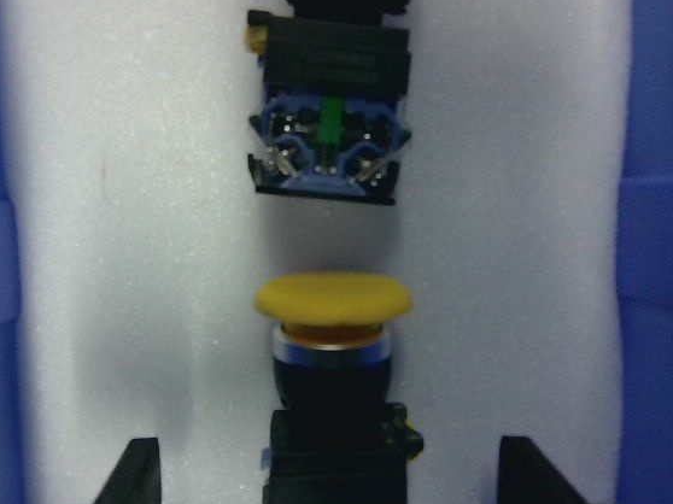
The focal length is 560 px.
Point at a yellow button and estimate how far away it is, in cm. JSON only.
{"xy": [314, 299], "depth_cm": 13.6}
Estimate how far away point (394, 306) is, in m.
0.14
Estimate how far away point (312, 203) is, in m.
0.15
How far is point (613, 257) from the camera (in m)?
0.16
